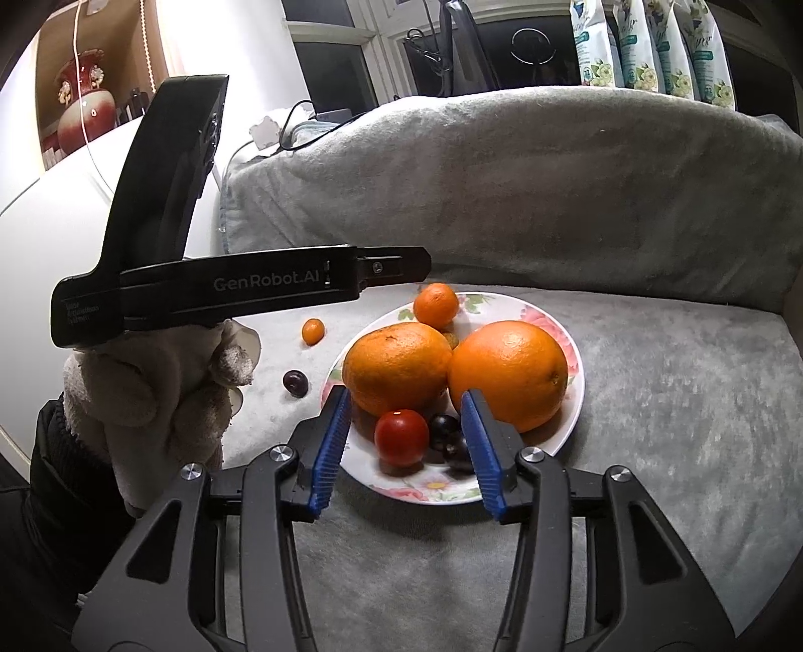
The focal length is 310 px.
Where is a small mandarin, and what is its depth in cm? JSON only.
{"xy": [435, 305], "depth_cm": 23.2}
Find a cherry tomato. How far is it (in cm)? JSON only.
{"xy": [402, 437], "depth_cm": 15.4}
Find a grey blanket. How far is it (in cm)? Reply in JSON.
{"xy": [653, 401], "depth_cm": 15.5}
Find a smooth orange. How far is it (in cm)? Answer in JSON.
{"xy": [510, 374], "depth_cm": 13.7}
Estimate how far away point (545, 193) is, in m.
0.236
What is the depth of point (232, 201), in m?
0.459
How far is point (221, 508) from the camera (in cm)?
6.2
